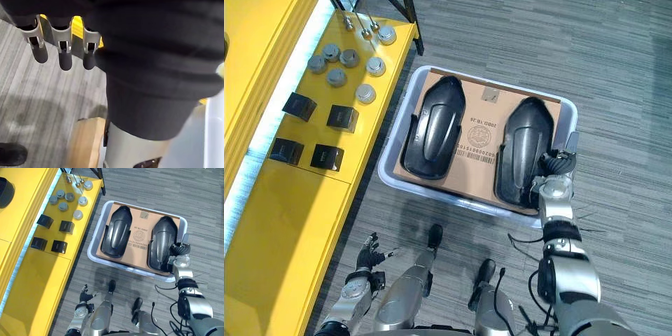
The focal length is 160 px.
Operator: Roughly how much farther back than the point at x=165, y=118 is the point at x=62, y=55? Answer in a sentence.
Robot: It's 9.2 centimeters deeper.
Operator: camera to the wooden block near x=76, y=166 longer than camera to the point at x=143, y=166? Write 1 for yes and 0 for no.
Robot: 1
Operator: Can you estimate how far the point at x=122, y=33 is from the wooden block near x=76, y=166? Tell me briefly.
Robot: approx 55.8 centimeters
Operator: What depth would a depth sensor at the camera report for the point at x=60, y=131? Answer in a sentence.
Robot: The camera is 56.3 centimeters from the point at x=60, y=131.
